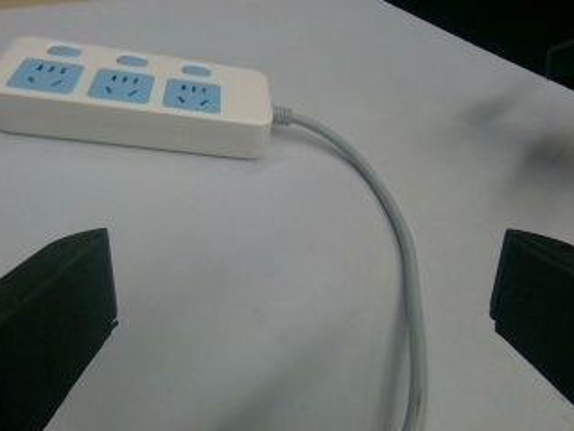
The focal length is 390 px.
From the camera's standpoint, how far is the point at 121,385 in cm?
15.1

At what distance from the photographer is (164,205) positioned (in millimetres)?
217

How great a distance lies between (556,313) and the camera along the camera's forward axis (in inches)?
2.99

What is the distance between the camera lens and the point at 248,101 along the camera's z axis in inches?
10.00

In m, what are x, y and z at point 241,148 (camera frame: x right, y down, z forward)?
(-0.029, -0.043, 0.246)

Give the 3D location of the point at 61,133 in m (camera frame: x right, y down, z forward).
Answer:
(-0.134, -0.049, 0.224)

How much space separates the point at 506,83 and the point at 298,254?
0.380 m

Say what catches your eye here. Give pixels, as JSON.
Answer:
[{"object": "grey cord", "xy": [399, 223]}]

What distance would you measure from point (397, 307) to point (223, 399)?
10.2 centimetres

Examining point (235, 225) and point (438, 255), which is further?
point (438, 255)

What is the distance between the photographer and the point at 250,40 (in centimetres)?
38.1

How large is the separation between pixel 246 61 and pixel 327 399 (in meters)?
0.290

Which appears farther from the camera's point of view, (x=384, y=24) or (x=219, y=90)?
(x=384, y=24)

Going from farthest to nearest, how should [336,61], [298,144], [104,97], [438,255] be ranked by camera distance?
[336,61]
[298,144]
[438,255]
[104,97]

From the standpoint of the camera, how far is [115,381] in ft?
0.495

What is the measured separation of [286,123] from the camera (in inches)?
10.90

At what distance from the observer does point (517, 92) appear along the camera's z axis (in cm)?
44.5

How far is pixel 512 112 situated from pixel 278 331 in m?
0.360
